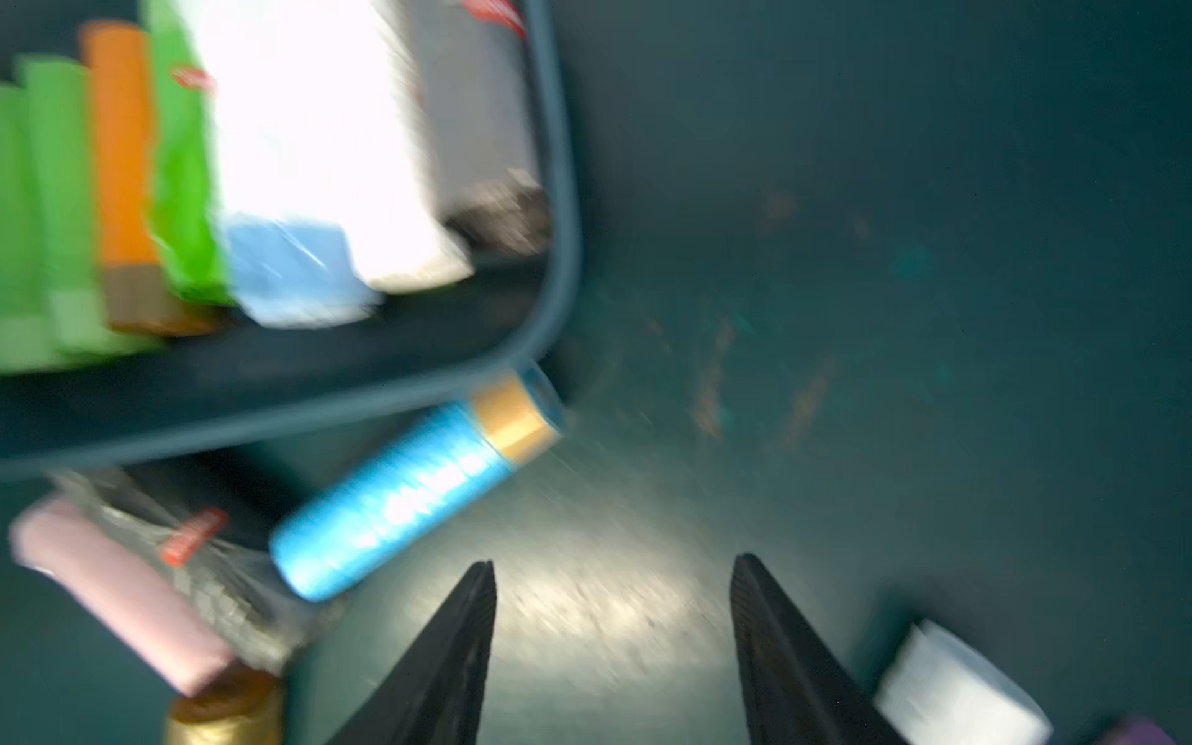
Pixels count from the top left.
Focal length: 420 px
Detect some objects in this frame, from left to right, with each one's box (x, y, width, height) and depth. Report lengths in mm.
- gray packet: [51, 459, 292, 216]; 210 mm
- green packet: [141, 0, 94, 305]; 191 mm
- blue cylindrical tube: [270, 368, 292, 233]; 193 mm
- gray packet: [394, 0, 157, 255]; 144 mm

